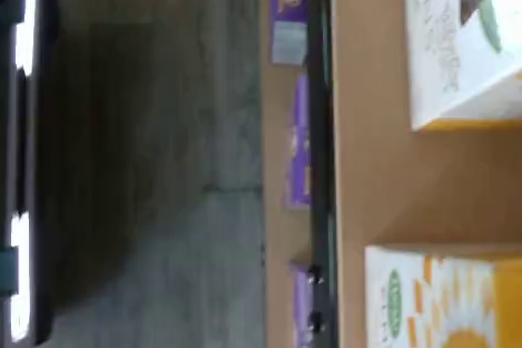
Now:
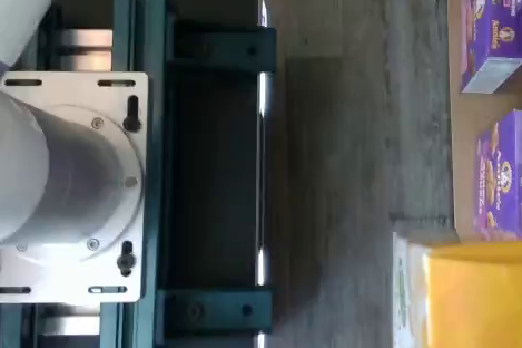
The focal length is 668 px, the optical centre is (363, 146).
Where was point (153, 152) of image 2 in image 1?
out of view
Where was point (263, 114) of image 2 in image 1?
[27, 71]
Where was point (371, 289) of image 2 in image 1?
[181, 263]
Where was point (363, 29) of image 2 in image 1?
out of view
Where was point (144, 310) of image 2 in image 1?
out of view
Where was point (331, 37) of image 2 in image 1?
[141, 5]
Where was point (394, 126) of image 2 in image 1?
[208, 97]
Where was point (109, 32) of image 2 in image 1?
out of view
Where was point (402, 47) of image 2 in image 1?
[217, 17]
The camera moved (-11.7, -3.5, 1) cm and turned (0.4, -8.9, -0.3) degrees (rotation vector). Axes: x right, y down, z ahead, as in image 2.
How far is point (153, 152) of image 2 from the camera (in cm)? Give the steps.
In image 1: out of view, so can't triangulate
Depth ≈ 56.8 cm
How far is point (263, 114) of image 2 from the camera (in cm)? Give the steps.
In image 1: (27, 71)
Lens distortion: small
Corrected for the turn = (27, 71) rotated by (-0.4, 8.9, 0.3) degrees = (149, 79)
Disparity in x = 149 - 263 = -114 px
Pixels from centre = 149 - 363 = -214 px
Depth = (focal length · move right - pixels from centre · move ahead) / disparity = (668 · (-11.7) - (-214) · 1) / (-114) = (-7815.6 - (-214)) / (-114) = -7601.6 / (-114) = 66.7 cm
